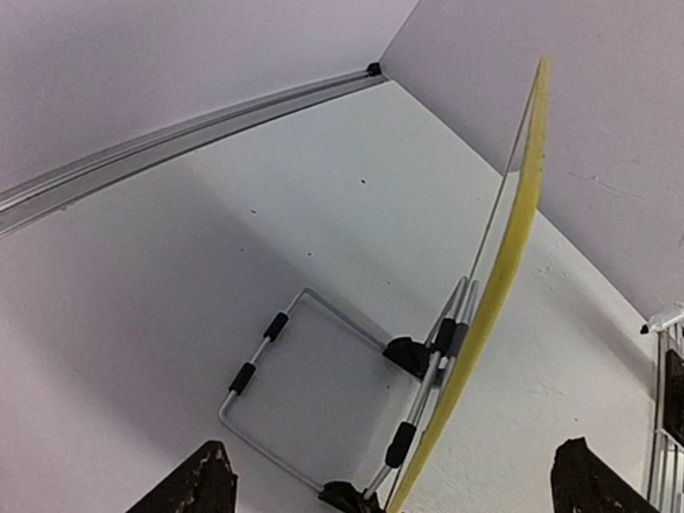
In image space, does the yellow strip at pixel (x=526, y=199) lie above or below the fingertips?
Above
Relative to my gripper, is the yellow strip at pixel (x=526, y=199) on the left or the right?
Right
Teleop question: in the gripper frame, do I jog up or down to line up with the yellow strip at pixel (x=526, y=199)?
Up
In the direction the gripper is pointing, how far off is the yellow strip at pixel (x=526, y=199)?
60 millimetres
